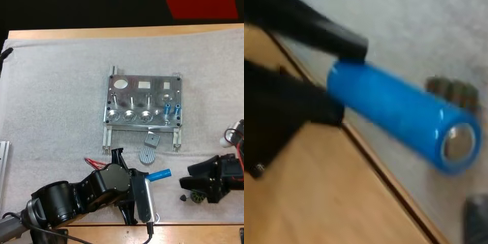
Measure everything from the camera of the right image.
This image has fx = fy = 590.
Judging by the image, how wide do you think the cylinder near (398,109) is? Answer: 1.7cm.
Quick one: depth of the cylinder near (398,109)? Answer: 18.4cm.
